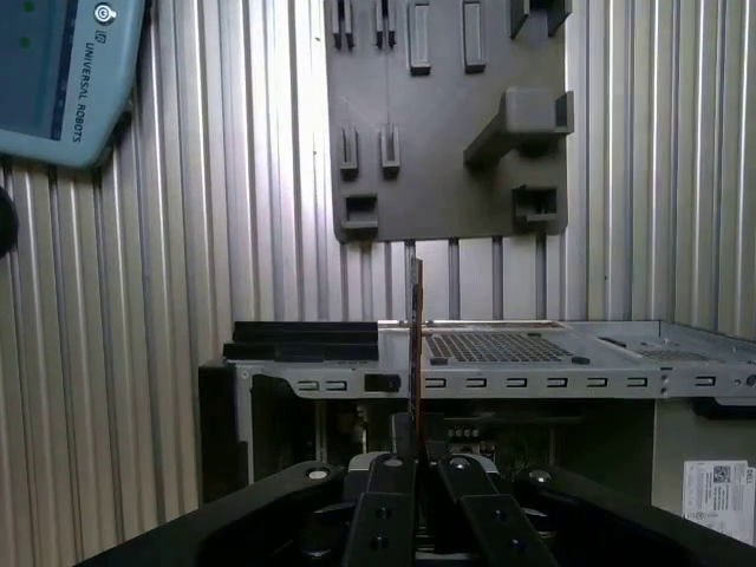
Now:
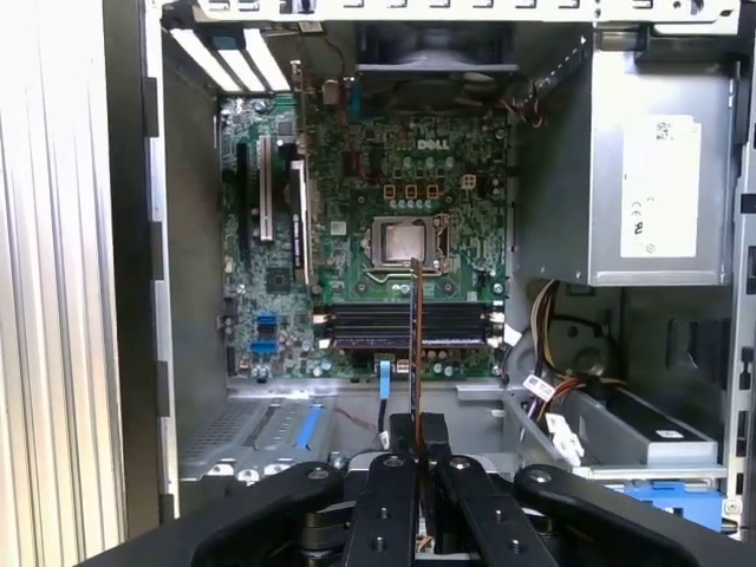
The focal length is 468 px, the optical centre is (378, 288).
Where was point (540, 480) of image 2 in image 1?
on the gripper
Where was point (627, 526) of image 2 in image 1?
on the gripper
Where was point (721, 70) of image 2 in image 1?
out of view
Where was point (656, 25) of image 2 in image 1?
[716, 398]
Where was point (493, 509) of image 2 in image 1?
on the gripper
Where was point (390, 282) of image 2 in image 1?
hidden
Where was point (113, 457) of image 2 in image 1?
out of view
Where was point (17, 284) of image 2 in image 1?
[73, 491]
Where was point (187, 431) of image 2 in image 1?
out of view
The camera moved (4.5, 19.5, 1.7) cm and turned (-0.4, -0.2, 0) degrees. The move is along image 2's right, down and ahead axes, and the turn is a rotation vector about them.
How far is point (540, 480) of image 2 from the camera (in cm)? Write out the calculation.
In image 1: it moves with the camera, so can't triangulate
Depth: about 11.0 cm
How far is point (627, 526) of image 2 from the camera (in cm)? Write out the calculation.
In image 1: it moves with the camera, so can't triangulate
Depth: about 9.0 cm
